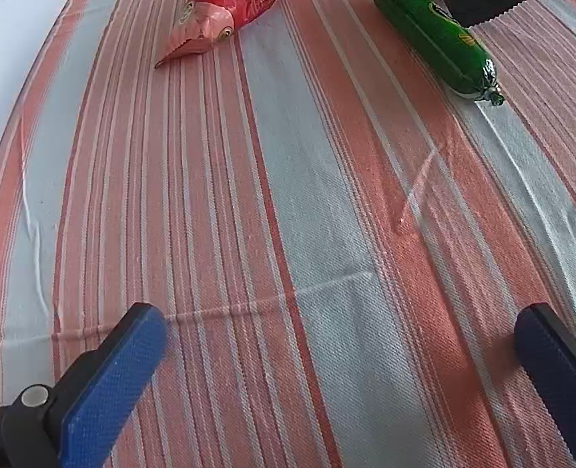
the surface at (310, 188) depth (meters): 0.136
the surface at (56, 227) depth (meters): 0.140
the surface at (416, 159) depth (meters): 0.137
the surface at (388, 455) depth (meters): 0.092
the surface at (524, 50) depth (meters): 0.165
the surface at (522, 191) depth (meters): 0.126
